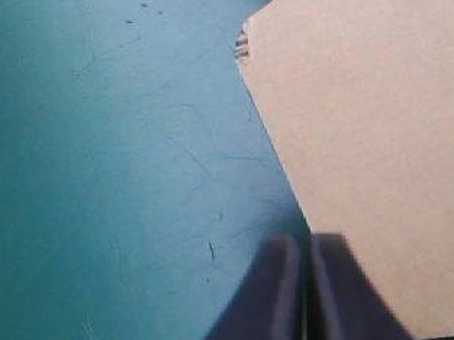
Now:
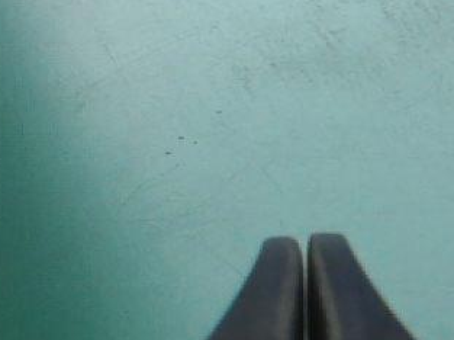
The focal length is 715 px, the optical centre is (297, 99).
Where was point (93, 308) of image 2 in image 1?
[42, 190]
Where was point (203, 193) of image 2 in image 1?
[167, 72]
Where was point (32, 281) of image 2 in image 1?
out of view
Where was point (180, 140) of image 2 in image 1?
[143, 7]
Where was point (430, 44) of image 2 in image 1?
out of view
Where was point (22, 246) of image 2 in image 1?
out of view
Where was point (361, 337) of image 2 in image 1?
on the gripper
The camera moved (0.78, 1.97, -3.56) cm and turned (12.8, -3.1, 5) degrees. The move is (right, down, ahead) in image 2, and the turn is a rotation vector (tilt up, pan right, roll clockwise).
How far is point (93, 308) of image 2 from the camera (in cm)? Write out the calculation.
Same point in image 1: (42, 190)
Lens distortion: small
With the camera's turn undone = (42, 190) rotated by (-12.8, 3.1, -5) degrees = (88, 378)
Shift in y = 378 - 308 = 70 px
Pixels from centre = 378 - 99 = 279 px
Depth = (focal length * move down - pixels from centre * move ahead) / shift = (715 * 1.97 - 279 * (-3.56)) / 70 = (1408.55 - (-993.24)) / 70 = 2401.79 / 70 = 34.3 cm
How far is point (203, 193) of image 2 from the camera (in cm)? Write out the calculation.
Same point in image 1: (167, 72)
Lens distortion: small
With the camera's turn undone = (167, 72) rotated by (-12.8, 3.1, -5) degrees = (210, 243)
Shift in y = 243 - 193 = 50 px
Pixels from centre = 243 - 99 = 144 px
Depth = (focal length * move down - pixels from centre * move ahead) / shift = (715 * 1.97 - 144 * (-3.56)) / 50 = (1408.55 - (-512.64)) / 50 = 1921.19 / 50 = 38.4 cm
